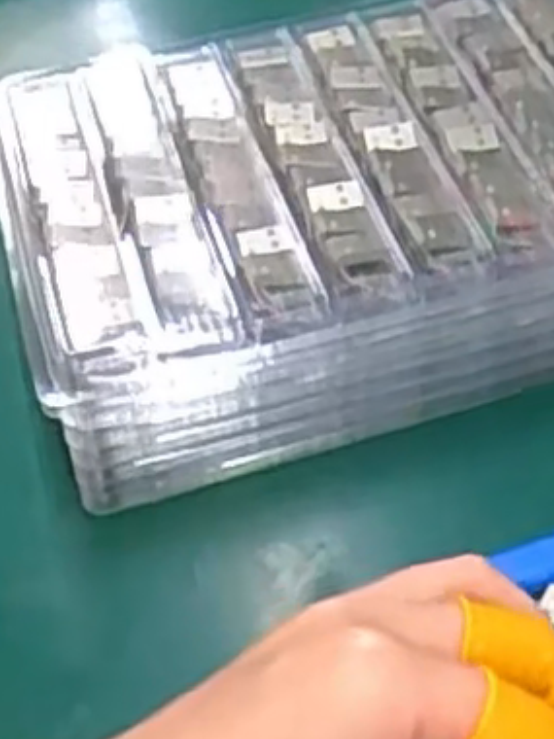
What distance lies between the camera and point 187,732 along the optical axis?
0.903 ft

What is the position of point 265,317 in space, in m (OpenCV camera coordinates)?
(-0.003, -0.016, 0.400)

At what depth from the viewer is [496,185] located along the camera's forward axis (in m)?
0.432

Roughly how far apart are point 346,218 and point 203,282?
2.13 inches

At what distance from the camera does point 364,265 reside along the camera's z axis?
41.2 centimetres

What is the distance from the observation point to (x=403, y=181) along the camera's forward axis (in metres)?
0.433

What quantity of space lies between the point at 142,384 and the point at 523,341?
126 mm

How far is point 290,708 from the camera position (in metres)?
0.263

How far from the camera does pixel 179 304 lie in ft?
1.331

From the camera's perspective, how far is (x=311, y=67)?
0.480m

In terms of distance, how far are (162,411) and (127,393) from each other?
1.3 centimetres

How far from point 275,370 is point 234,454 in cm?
3.8

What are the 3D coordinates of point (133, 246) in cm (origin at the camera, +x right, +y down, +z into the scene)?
(-4.7, -4.1, 42.4)

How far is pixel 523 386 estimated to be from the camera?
0.433m

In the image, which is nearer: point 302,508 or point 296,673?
point 296,673

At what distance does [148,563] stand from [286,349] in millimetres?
82

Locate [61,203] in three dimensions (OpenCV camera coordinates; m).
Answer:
(-0.073, -0.057, 0.443)

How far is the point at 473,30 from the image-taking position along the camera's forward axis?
48.5 centimetres
